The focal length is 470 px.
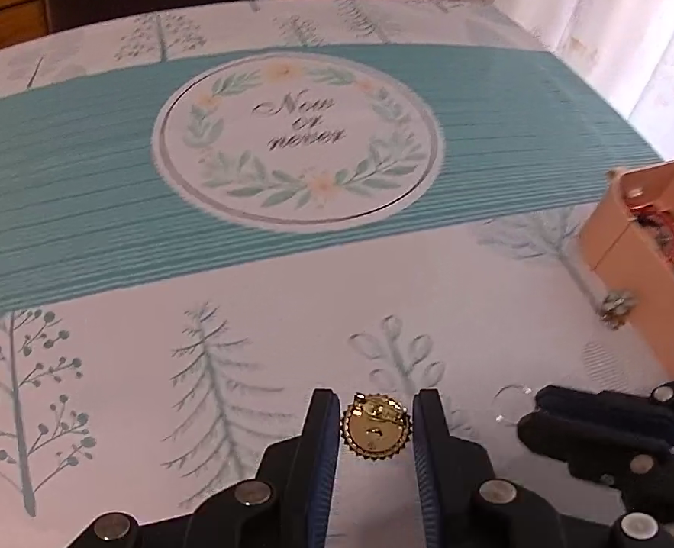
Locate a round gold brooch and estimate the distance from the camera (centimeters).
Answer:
(376,433), 12.2 centimeters

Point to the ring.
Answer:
[508,406]

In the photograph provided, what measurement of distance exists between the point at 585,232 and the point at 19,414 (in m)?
0.338

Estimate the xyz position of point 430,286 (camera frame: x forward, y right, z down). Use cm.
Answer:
(24.7, 5.0, 0.7)

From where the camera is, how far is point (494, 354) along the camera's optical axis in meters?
0.226

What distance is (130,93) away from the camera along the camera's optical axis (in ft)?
1.067

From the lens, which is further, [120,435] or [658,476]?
[120,435]

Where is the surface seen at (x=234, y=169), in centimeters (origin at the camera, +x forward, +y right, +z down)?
(28.4, -6.5, -6.5)

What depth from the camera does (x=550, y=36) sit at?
633mm

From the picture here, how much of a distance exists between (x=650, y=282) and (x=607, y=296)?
0.032m

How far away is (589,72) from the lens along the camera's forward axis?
563mm

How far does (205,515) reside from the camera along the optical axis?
7.4 cm

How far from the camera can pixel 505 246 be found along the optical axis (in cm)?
27.1

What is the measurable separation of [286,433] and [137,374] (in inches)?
2.93

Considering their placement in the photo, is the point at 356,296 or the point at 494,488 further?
the point at 356,296

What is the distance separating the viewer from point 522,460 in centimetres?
19.3

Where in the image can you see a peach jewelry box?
[657,272]

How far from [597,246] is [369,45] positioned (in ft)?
0.916

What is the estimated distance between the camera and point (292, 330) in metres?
0.223

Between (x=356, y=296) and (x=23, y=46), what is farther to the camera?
(x=23, y=46)

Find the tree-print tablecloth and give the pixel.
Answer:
(85, 269)
